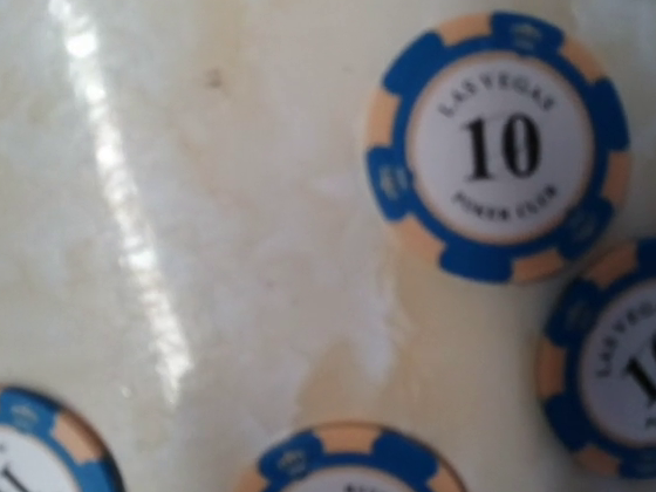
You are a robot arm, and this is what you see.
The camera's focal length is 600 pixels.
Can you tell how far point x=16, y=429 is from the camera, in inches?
Maybe 3.7 inches.
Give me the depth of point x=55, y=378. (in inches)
That's 3.7 inches.
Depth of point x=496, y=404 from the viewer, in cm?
Estimated at 9.1 centimetres.
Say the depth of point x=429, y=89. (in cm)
About 8.5 centimetres from the camera.
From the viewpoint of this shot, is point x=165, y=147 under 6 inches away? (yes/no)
yes
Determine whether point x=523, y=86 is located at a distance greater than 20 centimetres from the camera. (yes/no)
no
